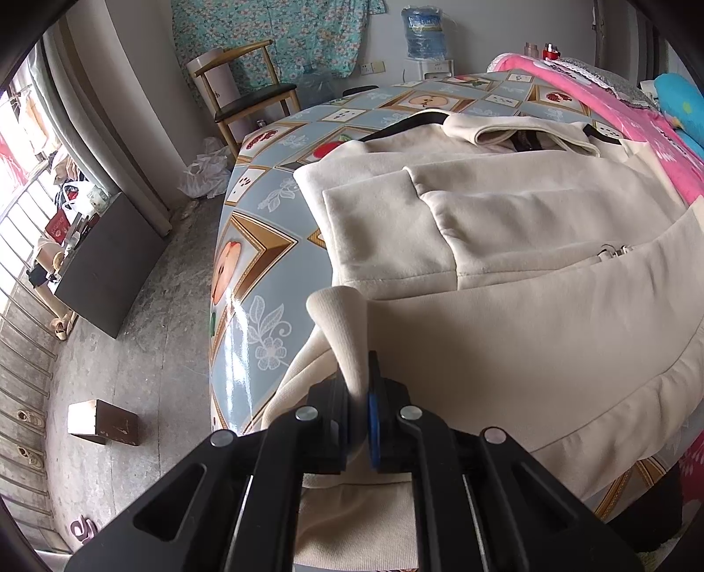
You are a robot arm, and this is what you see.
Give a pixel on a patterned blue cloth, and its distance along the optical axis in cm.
(263, 203), 26.6 cm
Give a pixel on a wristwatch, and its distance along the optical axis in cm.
I don't see the wristwatch anywhere in the frame.
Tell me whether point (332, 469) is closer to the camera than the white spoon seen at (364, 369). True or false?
I don't see any white spoon in this image.
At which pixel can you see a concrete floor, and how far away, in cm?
(131, 334), 90.3 cm
